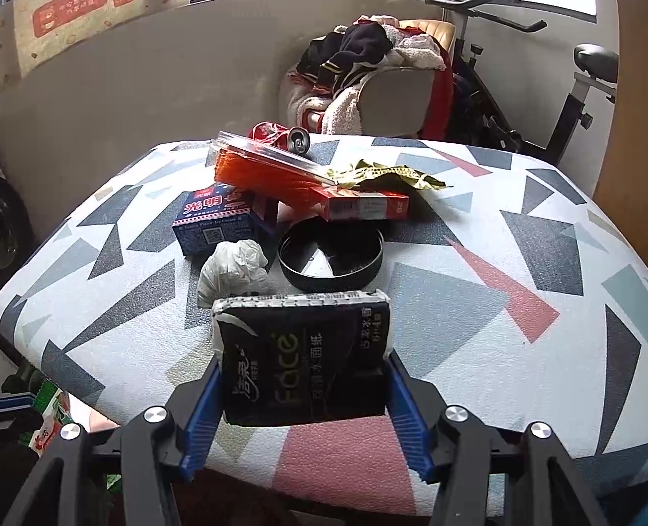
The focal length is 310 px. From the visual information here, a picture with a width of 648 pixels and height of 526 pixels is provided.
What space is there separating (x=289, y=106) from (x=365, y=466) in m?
1.190

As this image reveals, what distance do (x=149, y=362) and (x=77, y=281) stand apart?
0.634ft

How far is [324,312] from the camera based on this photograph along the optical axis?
0.101 meters

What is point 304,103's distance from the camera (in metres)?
1.001

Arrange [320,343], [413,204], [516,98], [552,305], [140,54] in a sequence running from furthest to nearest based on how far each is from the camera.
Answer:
[516,98], [140,54], [413,204], [552,305], [320,343]

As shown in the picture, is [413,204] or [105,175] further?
[105,175]

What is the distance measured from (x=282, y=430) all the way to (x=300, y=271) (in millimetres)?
142

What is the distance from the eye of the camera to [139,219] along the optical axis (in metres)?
0.379

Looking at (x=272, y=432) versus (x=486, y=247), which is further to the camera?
(x=486, y=247)

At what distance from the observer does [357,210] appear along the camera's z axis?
281 mm

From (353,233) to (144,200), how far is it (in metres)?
0.357

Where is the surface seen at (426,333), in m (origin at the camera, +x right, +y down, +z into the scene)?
(0.075, 0.050, 0.208)

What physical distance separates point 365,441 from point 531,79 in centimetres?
143.9

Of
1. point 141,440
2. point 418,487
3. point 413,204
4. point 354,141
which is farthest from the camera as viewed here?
point 354,141

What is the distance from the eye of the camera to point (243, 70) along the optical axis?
1.067 meters

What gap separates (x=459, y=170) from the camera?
16.79 inches

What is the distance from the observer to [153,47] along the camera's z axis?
33.17 inches

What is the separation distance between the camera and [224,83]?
42.14 inches

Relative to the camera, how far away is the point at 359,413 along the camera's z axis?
0.105 metres

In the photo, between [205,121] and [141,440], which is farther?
[205,121]

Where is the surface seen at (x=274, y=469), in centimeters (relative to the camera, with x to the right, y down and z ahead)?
(-2.7, 11.9, 14.6)

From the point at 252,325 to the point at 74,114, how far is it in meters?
1.400

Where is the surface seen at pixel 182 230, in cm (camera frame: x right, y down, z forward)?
(-14.0, -3.3, 27.9)
